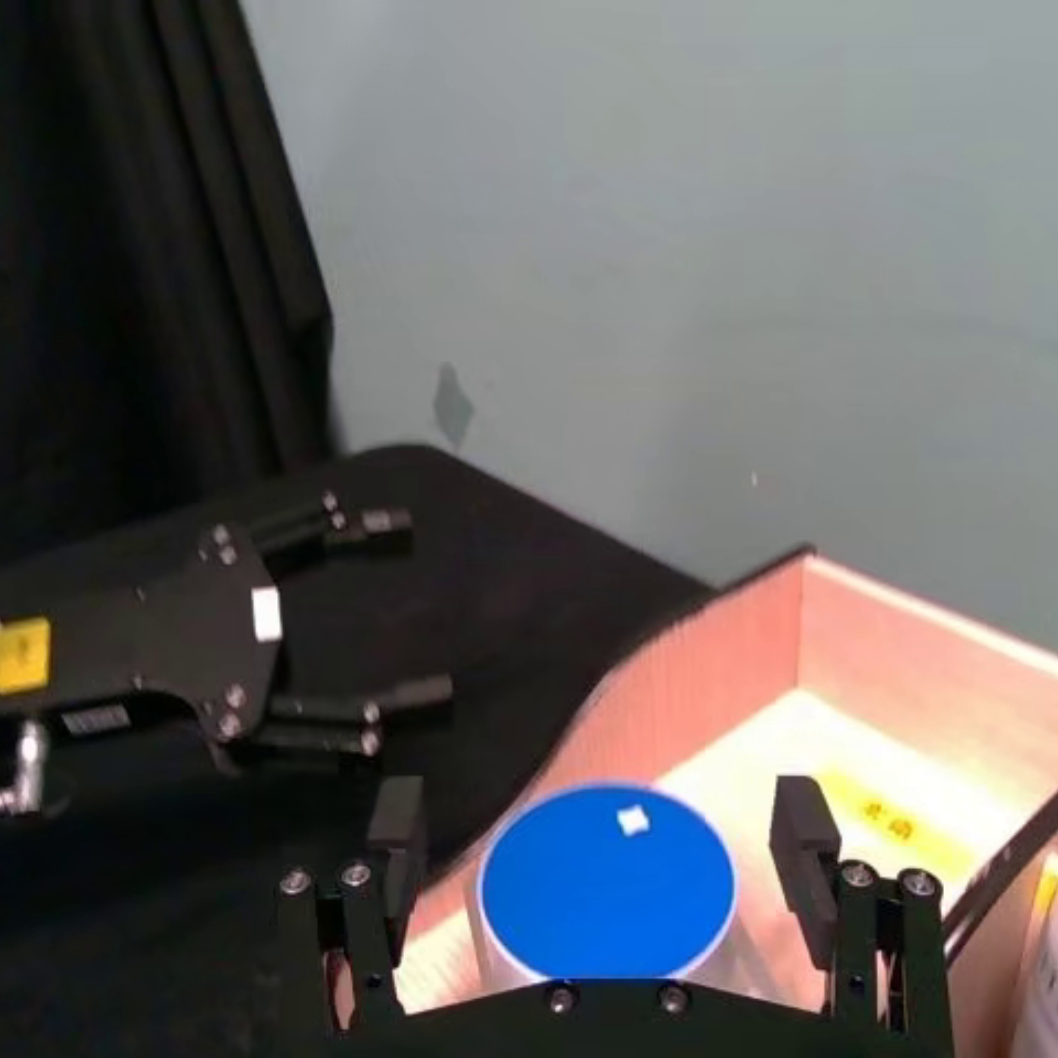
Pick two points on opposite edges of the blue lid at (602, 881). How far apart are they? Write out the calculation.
Real size ≈ 5.2 cm
Opposite edges: (481, 881), (735, 881)
Apparent size = 735 - 481 = 254 px
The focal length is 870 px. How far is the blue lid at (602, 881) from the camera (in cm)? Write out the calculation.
Distance = focal length * real size / apparent size = 870 * 5.2 / 254 = 17.8 cm
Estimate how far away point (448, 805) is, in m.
0.390
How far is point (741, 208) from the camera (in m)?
0.424
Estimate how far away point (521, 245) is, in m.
0.580
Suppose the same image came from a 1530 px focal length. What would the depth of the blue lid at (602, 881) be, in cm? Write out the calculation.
Distance = focal length * real size / apparent size = 1530 * 5.2 / 254 = 31.3 cm
